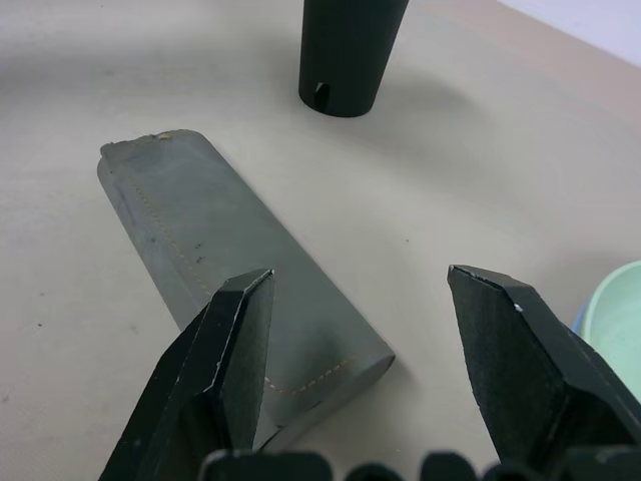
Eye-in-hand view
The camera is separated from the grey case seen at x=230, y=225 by 16 centimetres.
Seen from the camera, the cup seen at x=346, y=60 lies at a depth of 25 centimetres.
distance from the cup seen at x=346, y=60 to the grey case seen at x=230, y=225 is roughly 15 centimetres
